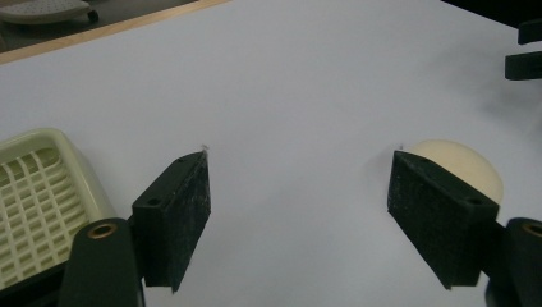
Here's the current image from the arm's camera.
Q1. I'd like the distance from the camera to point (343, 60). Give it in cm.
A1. About 32.5 cm from the camera.

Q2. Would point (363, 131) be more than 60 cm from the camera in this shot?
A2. No

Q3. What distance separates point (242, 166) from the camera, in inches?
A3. The camera is 8.8 in from point (242, 166).

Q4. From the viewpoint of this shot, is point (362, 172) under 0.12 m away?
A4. No

